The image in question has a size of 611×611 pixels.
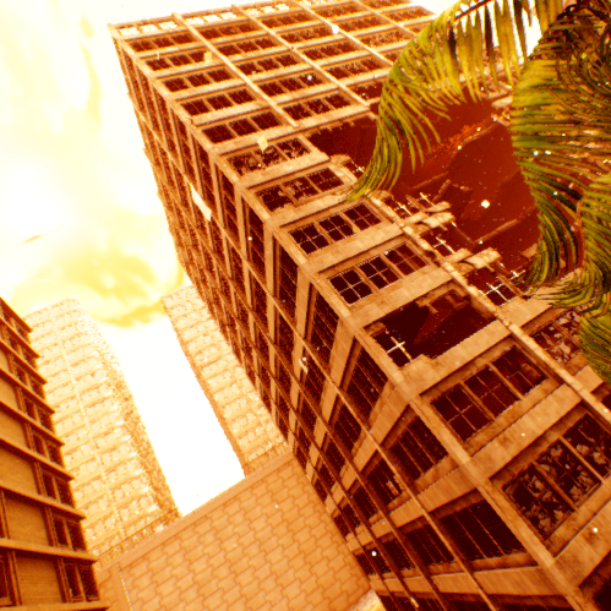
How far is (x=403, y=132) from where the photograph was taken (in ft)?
16.1

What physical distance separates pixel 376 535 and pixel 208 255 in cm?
2360

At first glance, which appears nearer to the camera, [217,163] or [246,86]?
[217,163]

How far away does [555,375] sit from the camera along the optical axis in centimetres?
1352

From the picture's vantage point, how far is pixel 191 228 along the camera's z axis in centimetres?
3329

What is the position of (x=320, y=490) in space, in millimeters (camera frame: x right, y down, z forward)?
(1259, 15838, 33859)

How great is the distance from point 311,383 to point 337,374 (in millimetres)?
6335

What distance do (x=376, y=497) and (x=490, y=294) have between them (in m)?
12.8

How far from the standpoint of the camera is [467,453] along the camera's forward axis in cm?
1182

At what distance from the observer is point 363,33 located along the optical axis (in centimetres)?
2975

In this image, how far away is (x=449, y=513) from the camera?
14073 mm

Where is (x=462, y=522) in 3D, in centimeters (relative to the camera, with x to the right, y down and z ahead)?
(542, 748, 1363)

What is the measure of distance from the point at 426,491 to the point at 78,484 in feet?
206

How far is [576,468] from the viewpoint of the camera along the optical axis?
17.6 metres

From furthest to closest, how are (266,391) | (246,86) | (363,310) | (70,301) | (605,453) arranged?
1. (70,301)
2. (266,391)
3. (246,86)
4. (605,453)
5. (363,310)

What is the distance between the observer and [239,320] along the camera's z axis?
31.8 metres

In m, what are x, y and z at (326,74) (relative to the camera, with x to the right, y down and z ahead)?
(1.36, -15.14, 25.37)

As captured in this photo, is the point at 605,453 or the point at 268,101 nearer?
the point at 605,453

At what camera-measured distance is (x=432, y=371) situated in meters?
13.3

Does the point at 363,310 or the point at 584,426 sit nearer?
the point at 363,310

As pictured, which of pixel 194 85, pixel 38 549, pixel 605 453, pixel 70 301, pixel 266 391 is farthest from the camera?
pixel 70 301

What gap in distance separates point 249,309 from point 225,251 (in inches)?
162

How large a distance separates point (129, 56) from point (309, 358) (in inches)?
968
